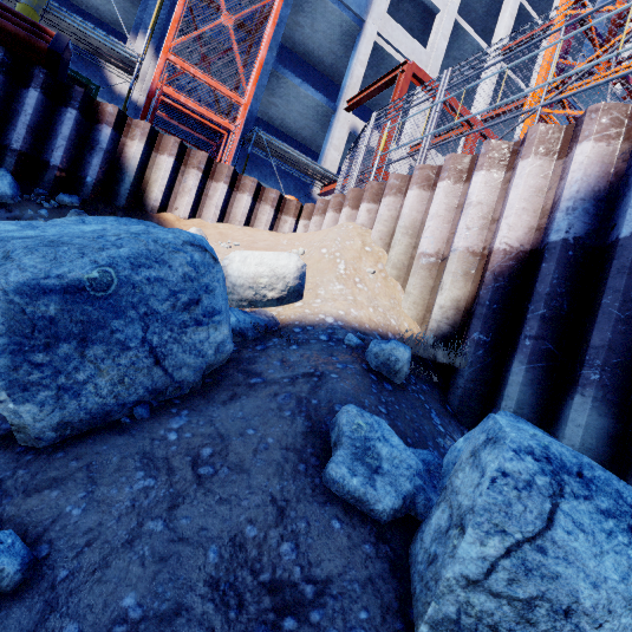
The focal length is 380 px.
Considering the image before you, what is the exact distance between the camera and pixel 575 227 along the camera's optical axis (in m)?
3.25

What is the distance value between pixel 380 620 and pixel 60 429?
61.5 inches

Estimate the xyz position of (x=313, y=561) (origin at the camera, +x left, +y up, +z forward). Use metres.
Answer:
(0.01, -0.93, 1.41)

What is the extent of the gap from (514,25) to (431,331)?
29031 millimetres

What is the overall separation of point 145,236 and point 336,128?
16.9 m

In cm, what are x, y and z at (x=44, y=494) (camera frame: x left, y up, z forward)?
(109, -72, 144)

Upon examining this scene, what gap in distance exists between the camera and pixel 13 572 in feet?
3.66

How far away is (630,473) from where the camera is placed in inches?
101

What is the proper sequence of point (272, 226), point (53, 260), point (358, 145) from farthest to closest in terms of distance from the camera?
1. point (358, 145)
2. point (272, 226)
3. point (53, 260)

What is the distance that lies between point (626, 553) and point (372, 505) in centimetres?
83

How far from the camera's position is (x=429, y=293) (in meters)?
4.45

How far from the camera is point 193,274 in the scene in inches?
85.1

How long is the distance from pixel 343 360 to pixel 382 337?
951 mm

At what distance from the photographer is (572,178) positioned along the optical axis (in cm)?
336

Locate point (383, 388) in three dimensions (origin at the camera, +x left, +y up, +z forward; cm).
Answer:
(-49, -53, 281)

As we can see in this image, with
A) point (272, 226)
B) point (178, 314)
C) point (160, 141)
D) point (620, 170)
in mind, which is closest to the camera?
point (178, 314)

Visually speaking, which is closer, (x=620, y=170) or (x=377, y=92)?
(x=620, y=170)

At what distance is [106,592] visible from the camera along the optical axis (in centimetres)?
118

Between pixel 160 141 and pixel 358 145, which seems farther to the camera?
pixel 358 145

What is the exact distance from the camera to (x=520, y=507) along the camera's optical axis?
1137 mm

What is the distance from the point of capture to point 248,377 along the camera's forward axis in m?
2.50

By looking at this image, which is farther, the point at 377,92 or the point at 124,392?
the point at 377,92

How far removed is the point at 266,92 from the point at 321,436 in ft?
61.5
